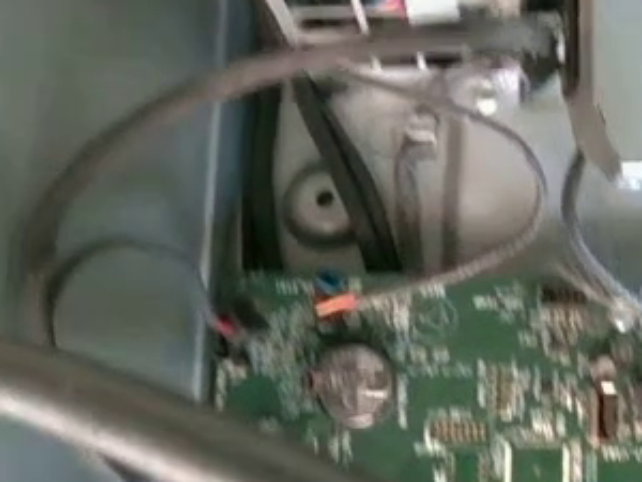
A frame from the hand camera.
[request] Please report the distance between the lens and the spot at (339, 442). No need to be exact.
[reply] Its depth is about 226 mm.
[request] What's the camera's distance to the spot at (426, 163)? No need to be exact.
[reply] Around 248 mm.
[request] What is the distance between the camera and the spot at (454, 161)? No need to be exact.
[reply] 247 mm or so.
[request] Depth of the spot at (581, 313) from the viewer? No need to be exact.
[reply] Depth: 219 mm.
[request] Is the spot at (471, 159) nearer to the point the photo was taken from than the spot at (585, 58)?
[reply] nope
